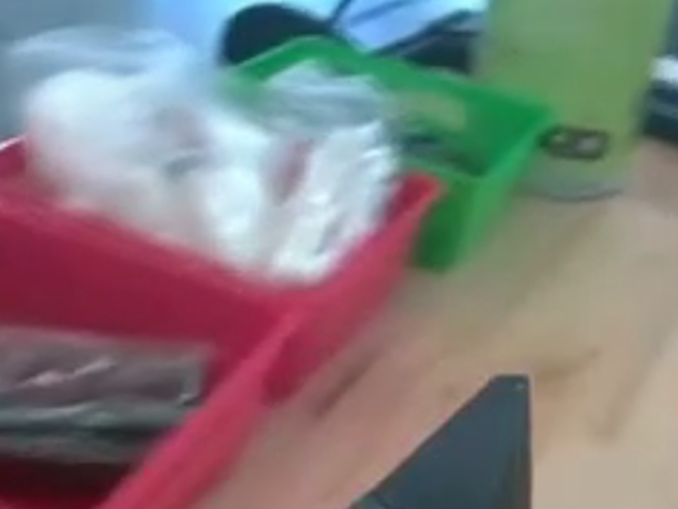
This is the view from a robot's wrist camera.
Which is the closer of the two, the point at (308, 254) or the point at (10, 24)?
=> The point at (308, 254).
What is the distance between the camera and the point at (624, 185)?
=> 550 mm.
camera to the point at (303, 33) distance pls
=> 598 mm.
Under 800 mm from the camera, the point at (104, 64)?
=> Yes.
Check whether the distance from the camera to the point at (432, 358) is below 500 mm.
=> Yes.
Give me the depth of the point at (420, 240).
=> 439 mm.
